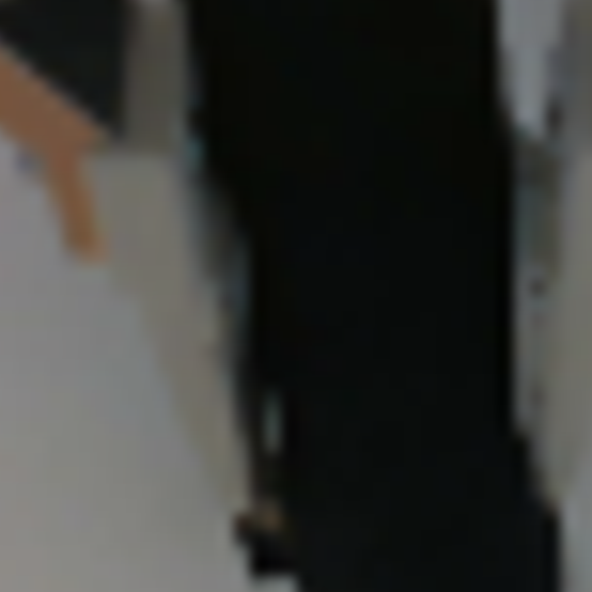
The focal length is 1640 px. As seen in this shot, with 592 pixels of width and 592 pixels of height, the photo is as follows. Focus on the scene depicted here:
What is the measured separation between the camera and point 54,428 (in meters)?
0.23

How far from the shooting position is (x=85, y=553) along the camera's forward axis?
23.9cm

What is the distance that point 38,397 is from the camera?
0.736ft

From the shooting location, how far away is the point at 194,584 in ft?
0.80

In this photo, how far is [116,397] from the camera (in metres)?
0.23

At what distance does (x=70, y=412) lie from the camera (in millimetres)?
226

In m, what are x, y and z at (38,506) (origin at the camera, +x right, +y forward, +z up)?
(-0.036, 0.234, -0.030)

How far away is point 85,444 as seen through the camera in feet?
0.75

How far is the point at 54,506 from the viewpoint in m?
0.23

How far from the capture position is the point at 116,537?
0.779 ft
